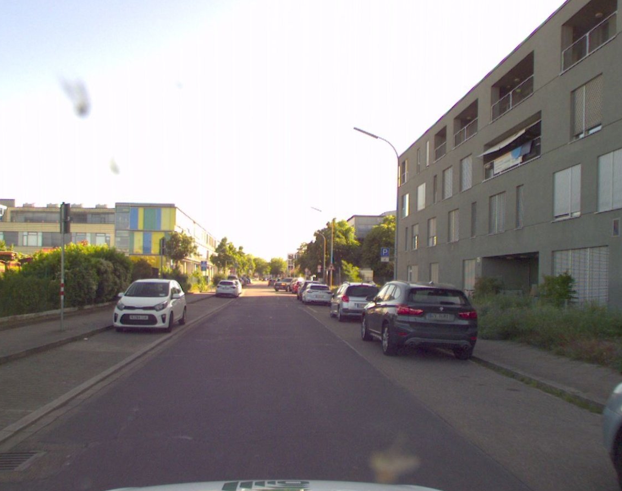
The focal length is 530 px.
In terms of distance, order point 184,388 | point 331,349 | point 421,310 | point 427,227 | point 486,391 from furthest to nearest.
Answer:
point 427,227, point 331,349, point 421,310, point 486,391, point 184,388

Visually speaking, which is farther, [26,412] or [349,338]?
[349,338]

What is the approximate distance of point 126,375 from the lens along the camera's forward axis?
27.6 ft

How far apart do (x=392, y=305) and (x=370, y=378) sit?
2951 millimetres

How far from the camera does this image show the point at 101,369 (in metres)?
8.67

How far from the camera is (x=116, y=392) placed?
726cm

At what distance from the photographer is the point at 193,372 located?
8.82 m

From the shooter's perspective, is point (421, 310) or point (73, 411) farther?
point (421, 310)

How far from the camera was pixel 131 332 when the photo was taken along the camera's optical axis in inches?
574

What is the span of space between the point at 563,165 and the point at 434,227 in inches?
808

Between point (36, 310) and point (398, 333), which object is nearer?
point (398, 333)

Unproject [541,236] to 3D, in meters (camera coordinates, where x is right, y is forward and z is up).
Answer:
(11.95, 29.70, 0.34)

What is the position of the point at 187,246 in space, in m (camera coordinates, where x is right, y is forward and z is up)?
(-16.11, 66.77, -0.16)

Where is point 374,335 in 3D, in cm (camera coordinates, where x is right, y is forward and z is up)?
(144, 1291, -217)

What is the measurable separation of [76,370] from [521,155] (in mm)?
29353

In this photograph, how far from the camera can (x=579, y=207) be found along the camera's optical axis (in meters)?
26.5

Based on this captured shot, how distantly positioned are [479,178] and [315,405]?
34.4m

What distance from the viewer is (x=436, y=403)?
693 centimetres

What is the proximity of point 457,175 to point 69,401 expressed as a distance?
39343 millimetres

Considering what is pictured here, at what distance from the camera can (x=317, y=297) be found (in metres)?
34.7

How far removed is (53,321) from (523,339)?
12990mm

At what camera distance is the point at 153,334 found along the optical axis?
553 inches

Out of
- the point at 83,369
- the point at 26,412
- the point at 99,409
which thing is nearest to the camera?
the point at 26,412
